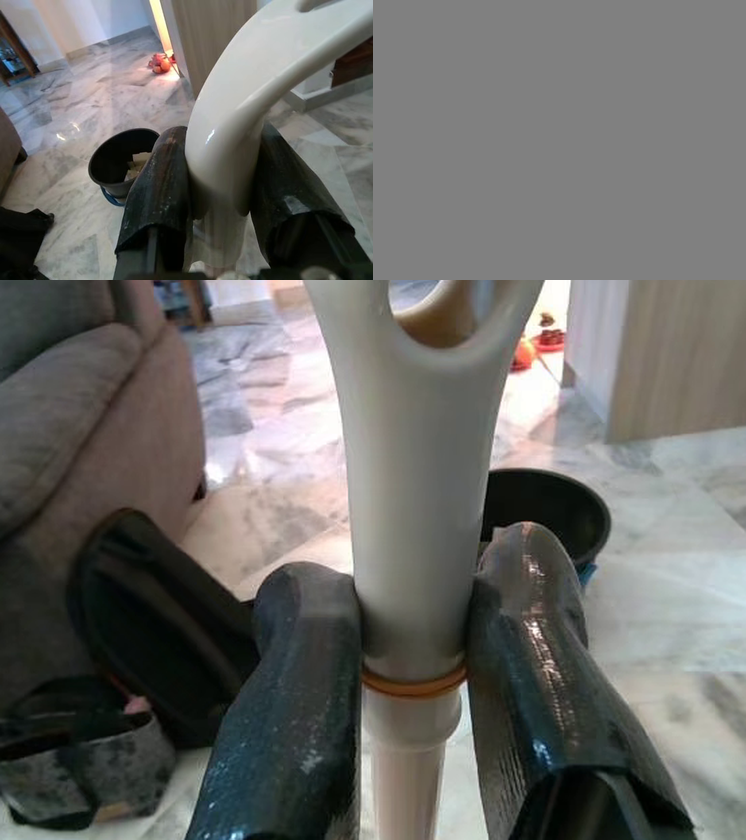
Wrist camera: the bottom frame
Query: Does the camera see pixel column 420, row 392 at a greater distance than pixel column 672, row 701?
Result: nope
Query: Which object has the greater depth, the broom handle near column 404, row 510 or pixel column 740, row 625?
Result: pixel column 740, row 625
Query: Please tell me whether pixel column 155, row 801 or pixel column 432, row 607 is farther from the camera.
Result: pixel column 155, row 801
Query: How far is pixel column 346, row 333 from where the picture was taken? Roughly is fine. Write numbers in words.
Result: six centimetres
